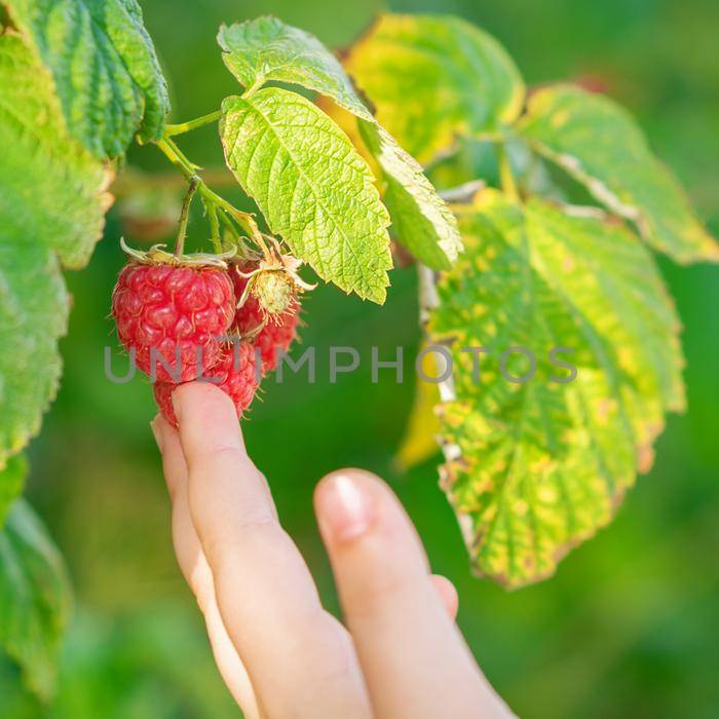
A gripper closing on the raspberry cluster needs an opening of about 28mm.
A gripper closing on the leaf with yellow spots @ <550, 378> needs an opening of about 45mm.
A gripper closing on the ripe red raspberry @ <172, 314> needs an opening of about 20mm.
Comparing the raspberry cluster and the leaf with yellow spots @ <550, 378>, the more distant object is the leaf with yellow spots.
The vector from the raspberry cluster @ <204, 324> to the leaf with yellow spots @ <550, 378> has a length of 75mm.
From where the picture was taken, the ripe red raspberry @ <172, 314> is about 263mm away.
